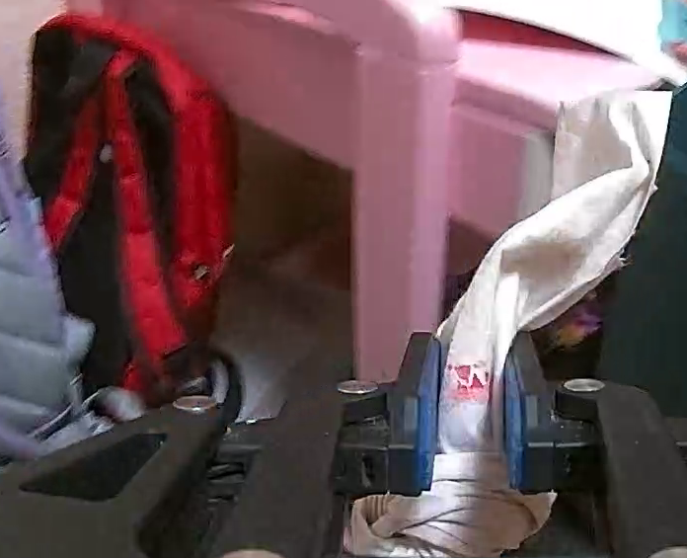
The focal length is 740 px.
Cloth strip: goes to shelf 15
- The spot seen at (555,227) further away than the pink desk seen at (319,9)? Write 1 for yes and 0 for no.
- 0
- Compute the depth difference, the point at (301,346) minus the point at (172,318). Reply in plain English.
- Around 28.4 cm deeper.
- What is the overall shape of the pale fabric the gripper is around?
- A long, twisted strip
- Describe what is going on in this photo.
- A black gripper with blue pads has its jaws around a twisted piece of off-white cloth with a red printed mark. Behind it is pink furniture with a thick upright leg, and a red and black backpack is on the left.
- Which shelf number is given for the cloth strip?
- The cloth strip goes to shelf 15.
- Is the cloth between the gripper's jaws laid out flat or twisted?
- Twisted and bunched up
